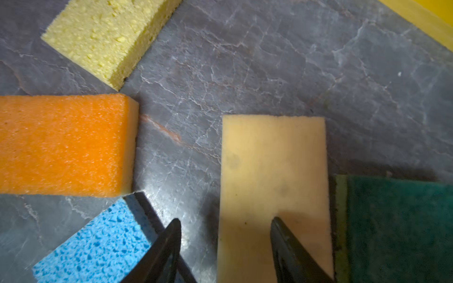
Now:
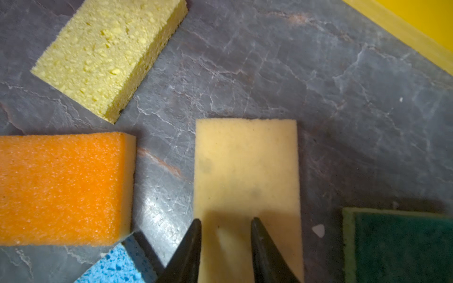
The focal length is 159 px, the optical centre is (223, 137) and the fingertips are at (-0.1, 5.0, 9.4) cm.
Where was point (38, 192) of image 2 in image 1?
[46, 147]
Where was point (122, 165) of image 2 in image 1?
[125, 125]
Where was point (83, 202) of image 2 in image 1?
[87, 158]
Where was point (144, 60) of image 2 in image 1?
[148, 29]
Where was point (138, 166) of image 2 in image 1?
[140, 131]
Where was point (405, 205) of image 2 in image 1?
[399, 174]
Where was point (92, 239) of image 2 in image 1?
[96, 190]
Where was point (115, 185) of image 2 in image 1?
[118, 142]
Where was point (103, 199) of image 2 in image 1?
[107, 155]
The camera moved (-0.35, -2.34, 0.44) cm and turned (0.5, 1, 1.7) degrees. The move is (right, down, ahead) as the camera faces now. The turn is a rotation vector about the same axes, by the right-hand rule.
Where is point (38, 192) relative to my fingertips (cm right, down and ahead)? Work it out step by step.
Match in image 1: (46, 147)
Lens distortion: small
With the camera's turn undone = (46, 147) rotated by (-0.5, -1, -1.7) degrees = (40, 154)
Parallax in y = 154 - 192 = -38 px
Pixels from centre = 154 - 137 = 17 px
Depth = (focal length × move down - pixels from centre × move ahead) / parallax = (159 × (-2.34) - 17 × 0.44) / (-38) = (-372.06 - 7.48) / (-38) = -379.54 / (-38) = 10.0 cm
Right of the camera ≈ -11.7 cm
Down from the camera ≈ 3.2 cm
Offset = (right, down, depth) - fingertips = (-11.7, 3.2, 10.0) - (-0.1, 5.0, 9.4) = (-11.6, -1.8, 0.6) cm
Between the fingers? no
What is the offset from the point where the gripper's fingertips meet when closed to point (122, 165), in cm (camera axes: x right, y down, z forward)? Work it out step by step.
Match in image 1: (125, 125)
Lens distortion: small, but non-square pixels can throw off triangulation
Depth by eye ≈ 11.3 cm
Right of the camera = (x - centre x) × depth / focal length = (122 - 223) × 11.3 / 159 = -7.2 cm
Down from the camera = (y - centre y) × depth / focal length = (165 - 137) × 11.3 / 159 = 2.0 cm
Offset = (right, down, depth) - fingertips = (-7.2, 2.0, 11.3) - (-0.1, 5.0, 9.4) = (-7.1, -3.0, 1.9) cm
Between the fingers? no
